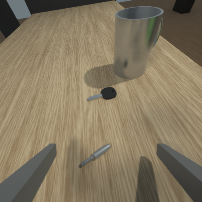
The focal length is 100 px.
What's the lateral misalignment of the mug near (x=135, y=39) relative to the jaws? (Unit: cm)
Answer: 4.5 cm to the right
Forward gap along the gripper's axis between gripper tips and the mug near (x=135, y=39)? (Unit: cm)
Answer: 6.2 cm
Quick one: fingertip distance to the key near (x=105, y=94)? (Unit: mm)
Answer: 96 mm
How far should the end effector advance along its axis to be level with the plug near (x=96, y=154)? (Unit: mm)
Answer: 10 mm
